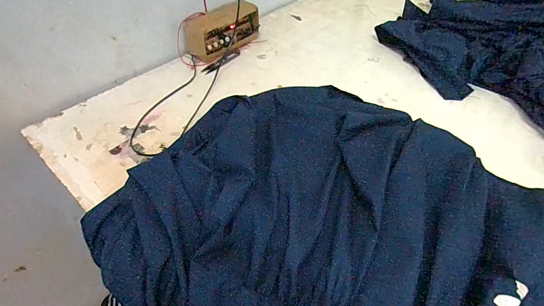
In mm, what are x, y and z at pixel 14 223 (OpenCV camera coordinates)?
(-570, 156, 657)

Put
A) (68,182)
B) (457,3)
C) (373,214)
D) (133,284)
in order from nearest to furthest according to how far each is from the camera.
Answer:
(133,284) < (373,214) < (68,182) < (457,3)

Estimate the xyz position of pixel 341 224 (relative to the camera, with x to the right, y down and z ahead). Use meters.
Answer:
(0.093, 0.096, 0.396)

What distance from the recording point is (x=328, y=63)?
2.297 feet

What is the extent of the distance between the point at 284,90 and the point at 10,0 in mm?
443

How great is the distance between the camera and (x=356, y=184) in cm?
43.2

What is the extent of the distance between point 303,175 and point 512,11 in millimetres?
635

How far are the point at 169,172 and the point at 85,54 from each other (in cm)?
34.9

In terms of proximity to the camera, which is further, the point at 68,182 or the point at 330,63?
the point at 330,63

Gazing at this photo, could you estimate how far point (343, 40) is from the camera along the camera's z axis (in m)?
0.774

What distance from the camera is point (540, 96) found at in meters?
0.549

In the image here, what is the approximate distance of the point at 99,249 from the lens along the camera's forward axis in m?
0.385

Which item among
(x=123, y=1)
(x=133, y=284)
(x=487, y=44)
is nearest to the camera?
(x=133, y=284)

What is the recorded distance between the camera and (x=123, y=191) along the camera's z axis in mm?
410

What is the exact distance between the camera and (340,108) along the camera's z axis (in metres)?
0.550

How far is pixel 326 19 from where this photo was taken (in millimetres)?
851

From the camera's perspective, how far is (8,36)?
444 mm

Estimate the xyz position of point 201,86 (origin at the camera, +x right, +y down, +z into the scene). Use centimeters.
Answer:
(-14.8, -13.9, 62.8)

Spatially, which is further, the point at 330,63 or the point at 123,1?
the point at 330,63

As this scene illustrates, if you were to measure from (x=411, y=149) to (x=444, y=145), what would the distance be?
0.050m

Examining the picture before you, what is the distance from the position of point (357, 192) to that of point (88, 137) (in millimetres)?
465

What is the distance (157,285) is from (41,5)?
45.5cm
